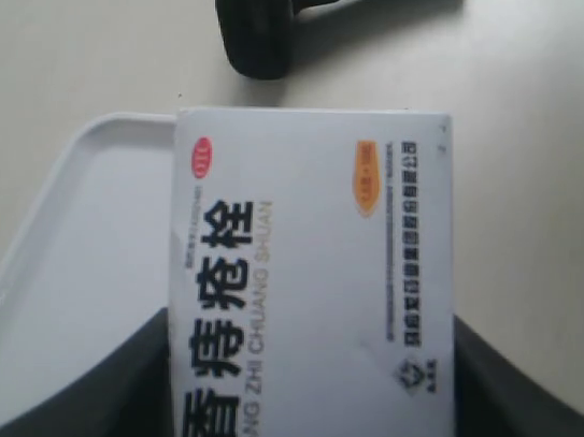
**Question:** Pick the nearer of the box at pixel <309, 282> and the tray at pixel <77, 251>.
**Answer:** Should be the box.

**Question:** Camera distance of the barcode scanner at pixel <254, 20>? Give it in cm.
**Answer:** The barcode scanner at pixel <254, 20> sits about 30.0cm away.

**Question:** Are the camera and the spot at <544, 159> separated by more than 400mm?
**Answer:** no

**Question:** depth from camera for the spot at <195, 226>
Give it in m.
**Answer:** Looks like 0.097m.

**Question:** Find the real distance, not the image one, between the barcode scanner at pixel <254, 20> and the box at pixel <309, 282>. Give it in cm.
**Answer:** Somewhere around 24.3cm.

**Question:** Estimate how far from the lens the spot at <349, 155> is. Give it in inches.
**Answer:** 3.8in, roughly.

